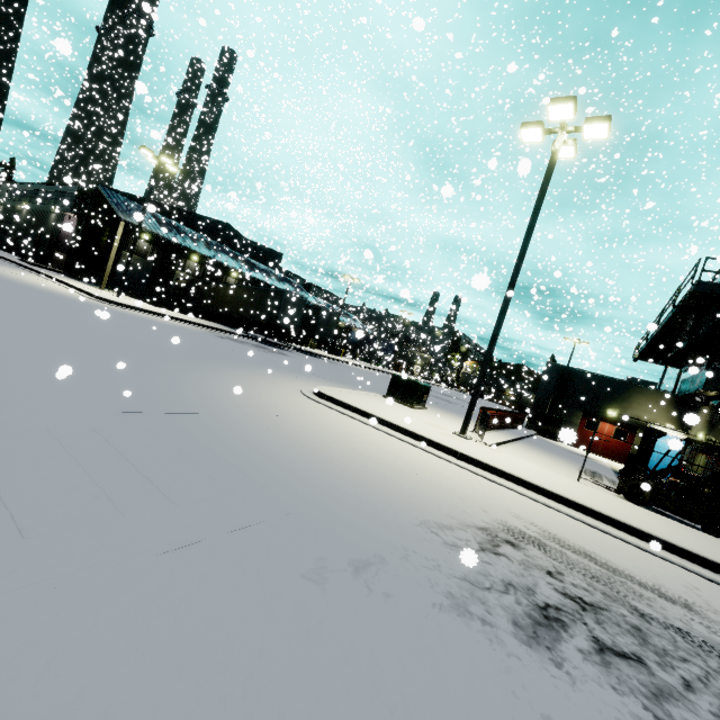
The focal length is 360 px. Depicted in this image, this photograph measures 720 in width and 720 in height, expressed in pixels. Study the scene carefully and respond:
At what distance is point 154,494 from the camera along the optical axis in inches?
130

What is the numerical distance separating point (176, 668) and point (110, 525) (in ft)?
4.28

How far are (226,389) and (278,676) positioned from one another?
712cm

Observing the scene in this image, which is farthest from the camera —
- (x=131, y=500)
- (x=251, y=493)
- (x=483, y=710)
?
(x=251, y=493)

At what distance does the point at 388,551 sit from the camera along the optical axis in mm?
3586

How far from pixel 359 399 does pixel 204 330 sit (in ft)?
51.7

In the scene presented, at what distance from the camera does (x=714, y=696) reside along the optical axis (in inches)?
117

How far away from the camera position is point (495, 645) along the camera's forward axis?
2740mm

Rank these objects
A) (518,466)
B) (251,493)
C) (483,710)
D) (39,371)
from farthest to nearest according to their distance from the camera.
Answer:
(518,466)
(39,371)
(251,493)
(483,710)

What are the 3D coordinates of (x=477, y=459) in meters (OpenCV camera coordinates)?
(2.76, 2.33, 8.44)

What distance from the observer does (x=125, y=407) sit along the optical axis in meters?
5.22

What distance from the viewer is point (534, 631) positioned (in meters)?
3.07

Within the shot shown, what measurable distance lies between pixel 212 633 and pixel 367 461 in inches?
173

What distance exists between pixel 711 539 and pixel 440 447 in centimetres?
607

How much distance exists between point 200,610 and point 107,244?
1468 inches

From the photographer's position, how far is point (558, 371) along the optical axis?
24781 mm

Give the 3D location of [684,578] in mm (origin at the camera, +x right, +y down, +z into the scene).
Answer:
(5061, 3412, 5613)

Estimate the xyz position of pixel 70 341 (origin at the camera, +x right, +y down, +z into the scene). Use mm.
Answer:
(-6670, -427, 8289)

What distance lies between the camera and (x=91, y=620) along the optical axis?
6.35 ft

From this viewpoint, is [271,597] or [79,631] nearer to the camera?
[79,631]

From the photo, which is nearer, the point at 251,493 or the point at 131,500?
the point at 131,500

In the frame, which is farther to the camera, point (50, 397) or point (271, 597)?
point (50, 397)

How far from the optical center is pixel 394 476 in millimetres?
6035
